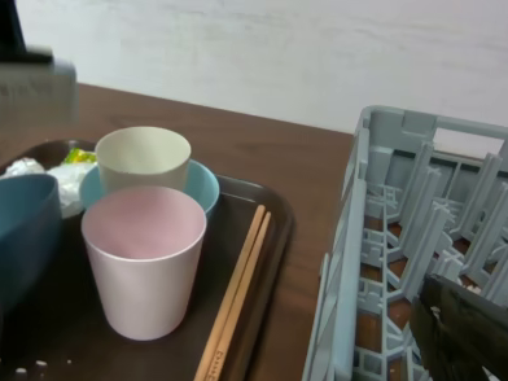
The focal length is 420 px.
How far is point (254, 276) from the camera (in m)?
0.335
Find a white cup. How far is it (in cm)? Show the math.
Pixel: (144, 152)
Opposite edges: (98, 160), (190, 157)
Span in the image = sqrt((190 - 98)^2 + (160 - 157)^2) = 92 px
True span: about 7.1 cm
Depth = focal length * true span / span in the image = 420 * 7.1 / 92 = 32.4 cm
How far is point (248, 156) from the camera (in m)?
0.524
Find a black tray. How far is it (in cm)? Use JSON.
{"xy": [61, 336], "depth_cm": 28.2}
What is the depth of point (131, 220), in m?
0.289
